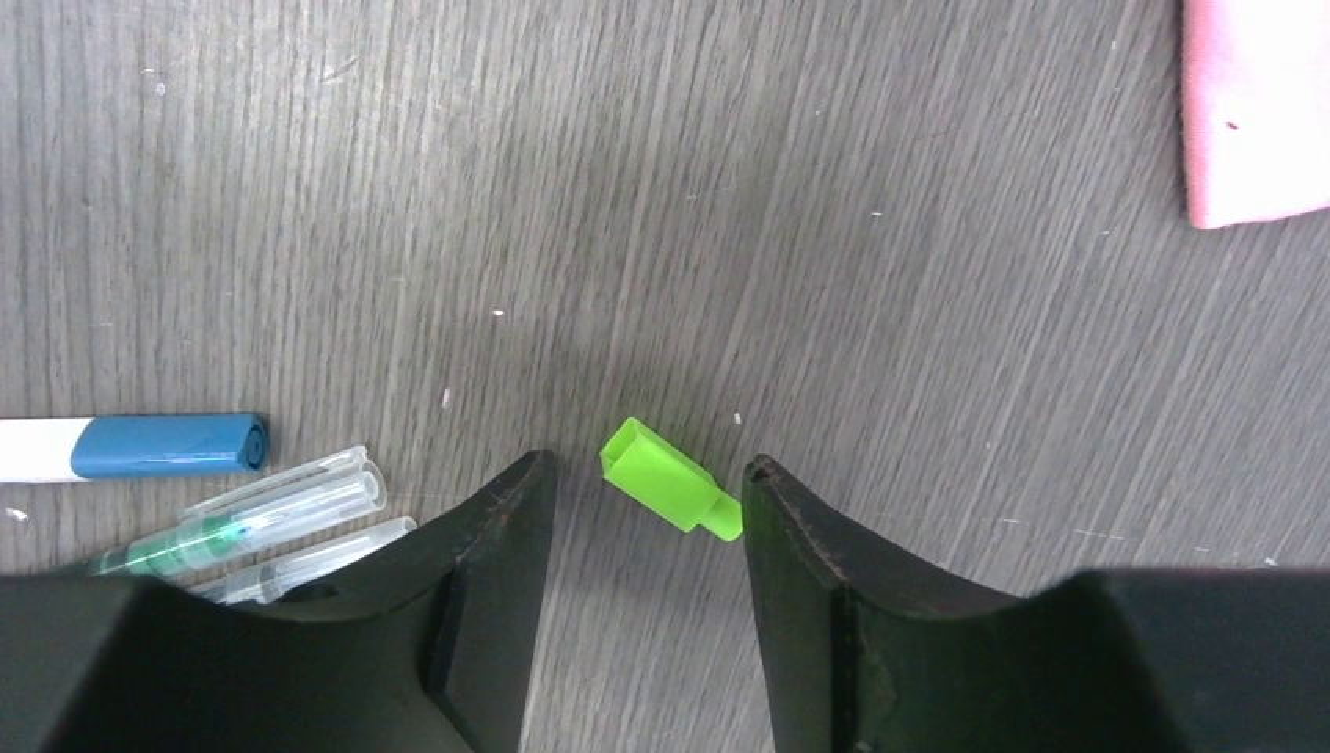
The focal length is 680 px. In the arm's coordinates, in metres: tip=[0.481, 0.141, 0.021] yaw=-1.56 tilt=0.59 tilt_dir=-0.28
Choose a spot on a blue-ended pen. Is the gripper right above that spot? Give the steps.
Blue-ended pen: at (57, 451)
Spot straight below the gripper: (642, 466)
Error right in the image: about -0.113 m
Error up in the image: about 0.012 m
Image right, in the arm's axes = (cos(yaw), sin(yaw)) = (cos(-1.56), sin(-1.56)) = (0.011, -1.000)
Image up, in the arm's axes = (-sin(yaw), cos(yaw)) = (1.000, 0.011)
Move = error right * image right + error up * image up = -0.113 * (0.011, -1.000) + 0.012 * (1.000, 0.011) = (0.011, 0.113) m
Target = tip + move = (0.481, 0.141) + (0.011, 0.113) = (0.492, 0.254) m
Distance to move = sqrt(0.011^2 + 0.113^2) = 0.114 m
Lined up (within 0.02 m)? 0.114 >= 0.02, so no
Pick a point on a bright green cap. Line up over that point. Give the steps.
Bright green cap: at (653, 471)
Spot straight below the gripper: (642, 466)
Error right in the image: about 0.001 m
Error up in the image: about 0.002 m
Image right, in the arm's axes = (cos(yaw), sin(yaw)) = (cos(-1.56), sin(-1.56)) = (0.011, -1.000)
Image up, in the arm's axes = (-sin(yaw), cos(yaw)) = (1.000, 0.011)
Move = error right * image right + error up * image up = 0.001 * (0.011, -1.000) + 0.002 * (1.000, 0.011) = (0.002, -0.001) m
Target = tip + move = (0.481, 0.141) + (0.002, -0.001) = (0.483, 0.140) m
Distance to move = sqrt(0.002^2 + (-0.001)^2) = 0.002 m
Lined up before the move (within 0.02 m)? 0.002 < 0.02, so yes
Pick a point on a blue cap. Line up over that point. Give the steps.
Blue cap: at (130, 446)
Spot straight below the gripper: (642, 466)
Error right in the image: about -0.100 m
Error up in the image: about 0.012 m
Image right, in the arm's axes = (cos(yaw), sin(yaw)) = (cos(-1.56), sin(-1.56)) = (0.011, -1.000)
Image up, in the arm's axes = (-sin(yaw), cos(yaw)) = (1.000, 0.011)
Move = error right * image right + error up * image up = -0.100 * (0.011, -1.000) + 0.012 * (1.000, 0.011) = (0.011, 0.100) m
Target = tip + move = (0.481, 0.141) + (0.011, 0.100) = (0.492, 0.241) m
Distance to move = sqrt(0.011^2 + 0.100^2) = 0.101 m
Lined up before the move (within 0.02 m)? 0.101 >= 0.02, so no
